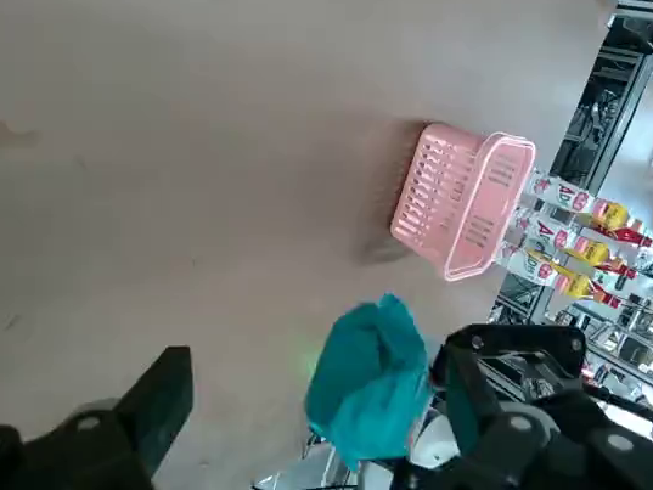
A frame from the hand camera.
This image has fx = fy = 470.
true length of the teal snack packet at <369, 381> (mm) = 73
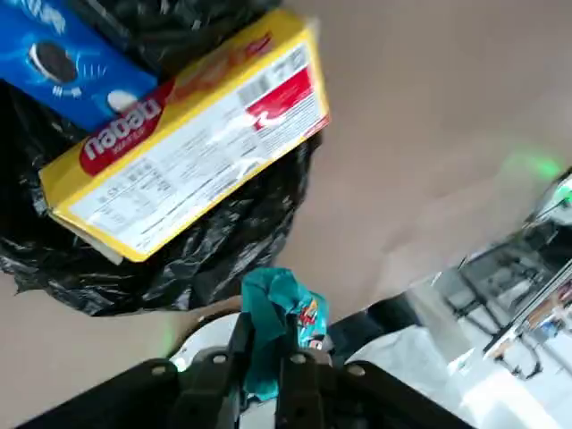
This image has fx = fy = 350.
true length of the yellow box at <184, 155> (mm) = 204
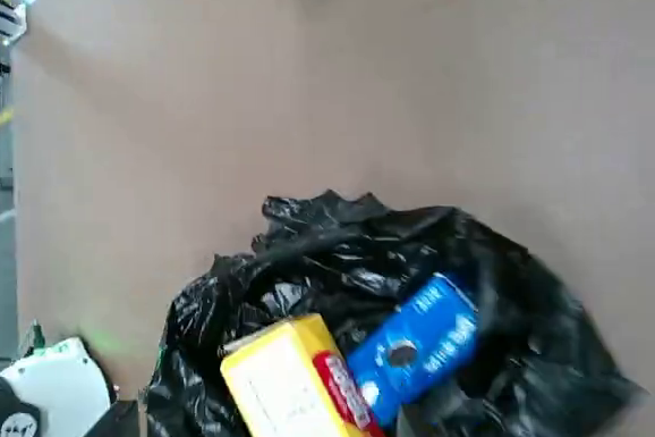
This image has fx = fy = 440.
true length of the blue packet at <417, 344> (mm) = 106
